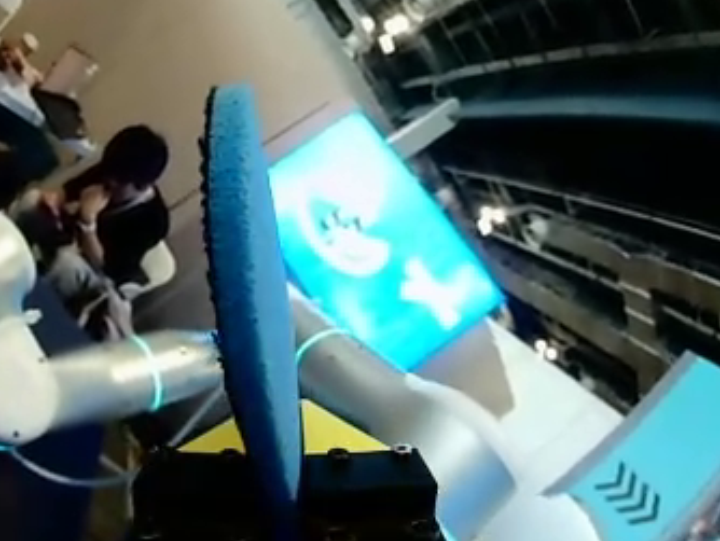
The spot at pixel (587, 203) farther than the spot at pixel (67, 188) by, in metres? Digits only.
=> 4.35
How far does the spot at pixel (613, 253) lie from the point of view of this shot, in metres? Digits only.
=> 5.61
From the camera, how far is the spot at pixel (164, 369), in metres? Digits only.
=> 0.51
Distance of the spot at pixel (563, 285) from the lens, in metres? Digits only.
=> 6.61
